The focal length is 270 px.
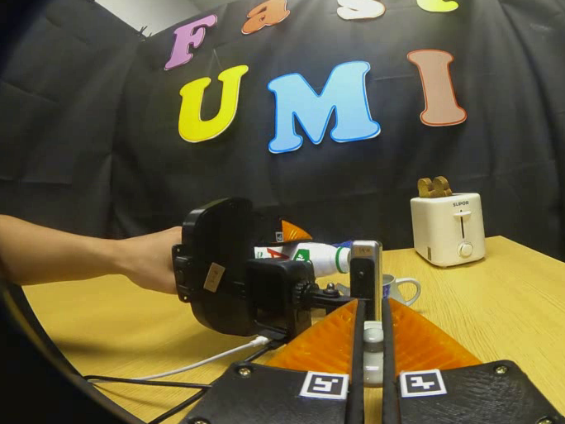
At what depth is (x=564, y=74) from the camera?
0.946 ft

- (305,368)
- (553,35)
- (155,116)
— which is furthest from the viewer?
(155,116)

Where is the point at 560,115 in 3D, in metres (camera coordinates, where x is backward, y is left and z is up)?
(-0.341, -0.703, 0.284)

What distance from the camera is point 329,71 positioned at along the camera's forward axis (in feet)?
2.417

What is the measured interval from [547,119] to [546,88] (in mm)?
113

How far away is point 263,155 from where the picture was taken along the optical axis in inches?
31.77

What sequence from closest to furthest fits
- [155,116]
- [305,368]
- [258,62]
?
[305,368] → [258,62] → [155,116]

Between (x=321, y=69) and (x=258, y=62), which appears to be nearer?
(x=321, y=69)

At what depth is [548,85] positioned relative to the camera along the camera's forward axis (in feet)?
1.153

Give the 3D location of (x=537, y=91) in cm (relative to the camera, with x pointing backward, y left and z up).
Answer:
(-39.9, -69.8, 39.5)

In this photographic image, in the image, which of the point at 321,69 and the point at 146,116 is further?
the point at 146,116

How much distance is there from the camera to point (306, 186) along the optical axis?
772mm

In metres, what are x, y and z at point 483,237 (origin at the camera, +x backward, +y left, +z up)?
(-0.409, -0.393, -0.070)

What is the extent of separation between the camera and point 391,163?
2.252 feet

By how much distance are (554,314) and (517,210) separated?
55.1cm

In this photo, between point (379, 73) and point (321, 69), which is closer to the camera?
point (379, 73)

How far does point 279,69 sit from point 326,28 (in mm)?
269

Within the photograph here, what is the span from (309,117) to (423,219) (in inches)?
18.97

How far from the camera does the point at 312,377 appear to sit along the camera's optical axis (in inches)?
2.70

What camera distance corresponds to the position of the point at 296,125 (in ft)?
2.518

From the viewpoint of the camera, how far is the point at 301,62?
77.2cm

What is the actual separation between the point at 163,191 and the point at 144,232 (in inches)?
8.59

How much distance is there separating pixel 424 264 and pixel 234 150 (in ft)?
2.238
